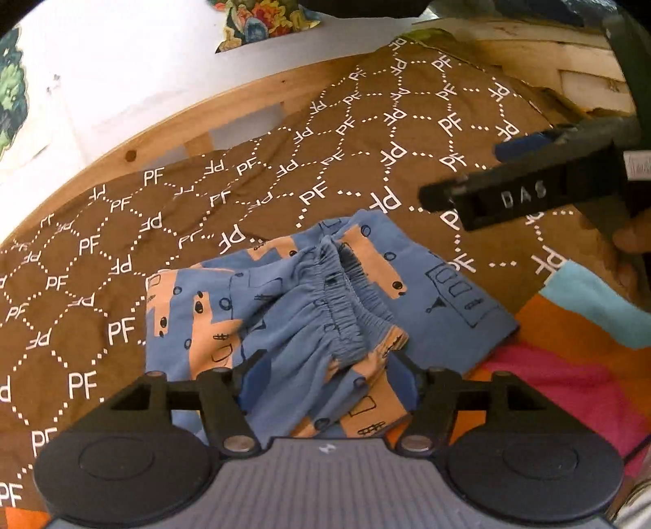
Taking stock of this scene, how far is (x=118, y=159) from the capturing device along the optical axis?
1.216 feet

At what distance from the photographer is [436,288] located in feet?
0.675

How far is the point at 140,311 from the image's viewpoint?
270mm

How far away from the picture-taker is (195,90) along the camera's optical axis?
435 mm

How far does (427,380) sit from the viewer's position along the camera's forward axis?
0.317ft

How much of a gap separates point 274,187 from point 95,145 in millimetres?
371

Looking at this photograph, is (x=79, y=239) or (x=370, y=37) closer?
(x=79, y=239)

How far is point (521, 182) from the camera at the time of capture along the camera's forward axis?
10.1 cm

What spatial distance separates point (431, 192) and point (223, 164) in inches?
14.83

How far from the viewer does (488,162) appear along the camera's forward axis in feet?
0.972

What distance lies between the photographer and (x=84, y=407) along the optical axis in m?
0.185

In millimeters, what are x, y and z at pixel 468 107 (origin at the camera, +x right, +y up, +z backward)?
(187, 236, -327)

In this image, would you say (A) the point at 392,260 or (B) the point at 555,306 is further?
(A) the point at 392,260

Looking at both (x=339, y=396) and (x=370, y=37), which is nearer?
(x=339, y=396)

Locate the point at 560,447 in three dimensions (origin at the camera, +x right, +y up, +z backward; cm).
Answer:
(5.3, -3.7, -4.6)

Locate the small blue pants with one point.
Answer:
[309,296]

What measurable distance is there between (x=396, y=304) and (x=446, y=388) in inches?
5.06

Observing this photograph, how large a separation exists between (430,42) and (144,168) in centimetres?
52.8
